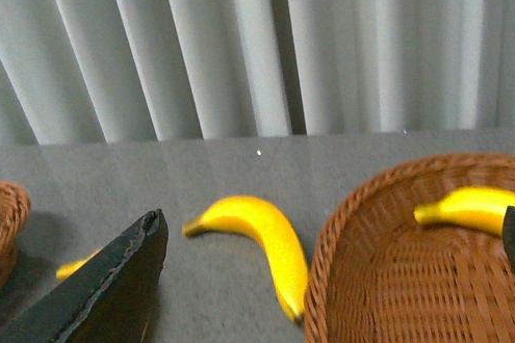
With the least rotation, the arm should get the basket @ [404, 294] off the edge of the image. Should the camera yaw right or left? Left.
A vertical line starts at the photo's centre and slides sideways. To cross the basket @ [404, 294] before reaching a side edge, which way should it slide, right or left? Right.
